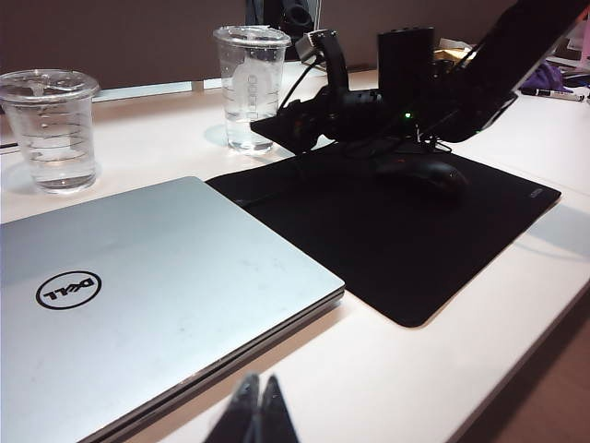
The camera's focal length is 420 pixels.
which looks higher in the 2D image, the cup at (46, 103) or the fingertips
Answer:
In the 2D image, the cup at (46, 103) appears higher than the fingertips.
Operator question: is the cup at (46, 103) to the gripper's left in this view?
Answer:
Yep
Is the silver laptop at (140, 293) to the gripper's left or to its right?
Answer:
Left, I think.
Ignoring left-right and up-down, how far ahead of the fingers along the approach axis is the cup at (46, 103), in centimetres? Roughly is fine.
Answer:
32 cm.
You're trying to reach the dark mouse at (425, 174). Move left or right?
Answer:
Right, no doubt.
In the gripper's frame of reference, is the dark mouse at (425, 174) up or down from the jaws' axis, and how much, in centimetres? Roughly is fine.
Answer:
Move the gripper 11 cm down.
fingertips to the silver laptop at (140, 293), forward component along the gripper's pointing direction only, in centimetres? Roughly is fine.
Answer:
17 cm.
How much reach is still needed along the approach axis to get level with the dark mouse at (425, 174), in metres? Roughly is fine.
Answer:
Around 0.40 m to go.
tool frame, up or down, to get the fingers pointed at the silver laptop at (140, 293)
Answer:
Go down.
